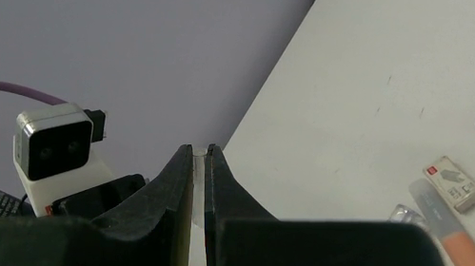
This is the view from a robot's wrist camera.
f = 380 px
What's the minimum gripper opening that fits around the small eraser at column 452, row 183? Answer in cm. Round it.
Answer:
3 cm, roughly.
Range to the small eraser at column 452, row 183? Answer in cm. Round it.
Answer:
Depth: 38 cm.
